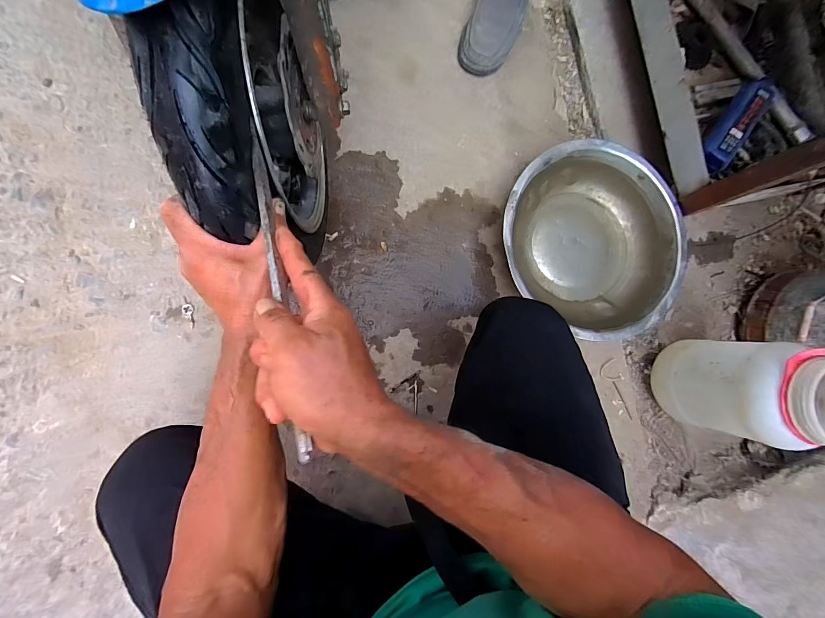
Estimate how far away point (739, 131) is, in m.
0.67
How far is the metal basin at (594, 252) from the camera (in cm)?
72.1
